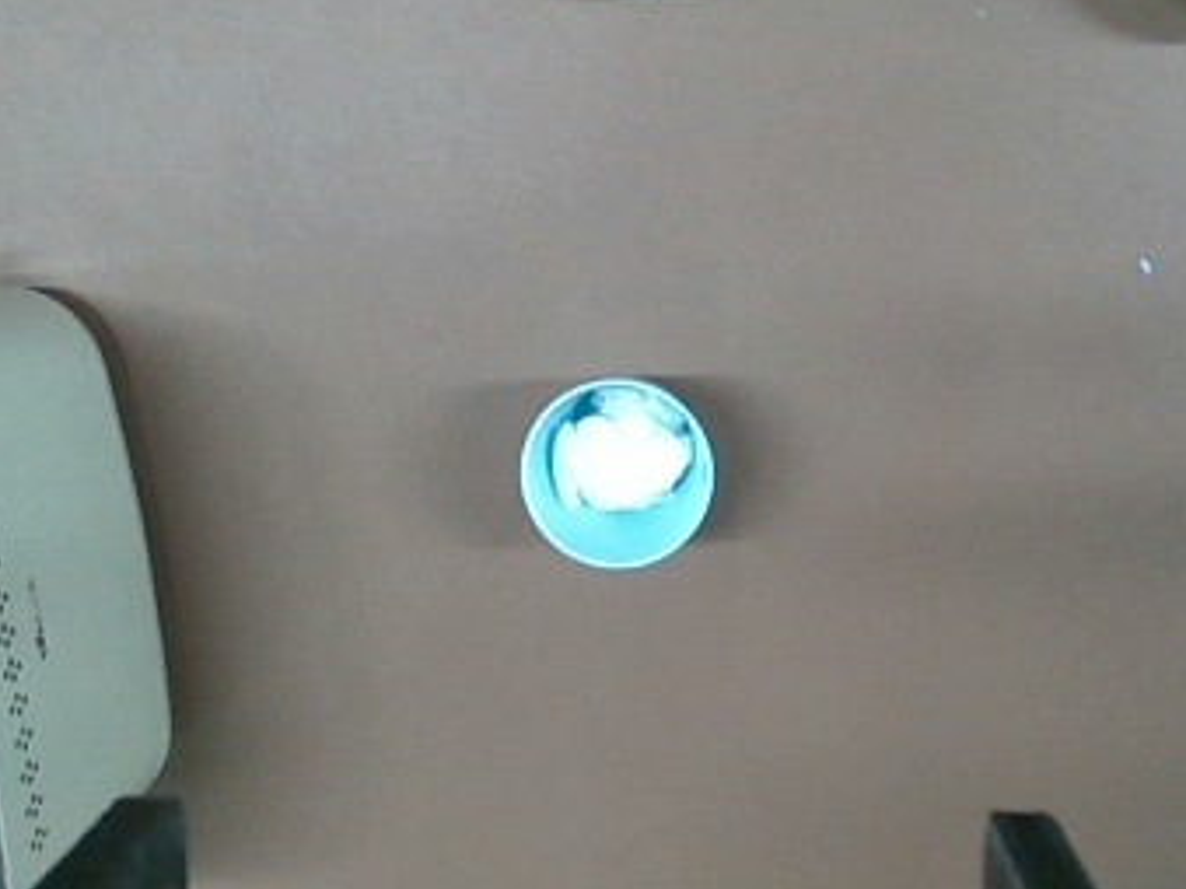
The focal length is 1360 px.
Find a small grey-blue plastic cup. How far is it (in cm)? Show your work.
Location: (648, 533)
Opposite edges: (523, 474), (715, 474)
Size in pixels = 715 − 523 = 192 px
True size ≈ 8.3 cm
Depth = focal length × true size ÷ size in pixels = 1360 × 8.3 ÷ 192 = 58.8 cm
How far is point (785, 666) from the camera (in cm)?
63.8
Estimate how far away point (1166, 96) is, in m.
0.60
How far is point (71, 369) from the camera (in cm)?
57.8
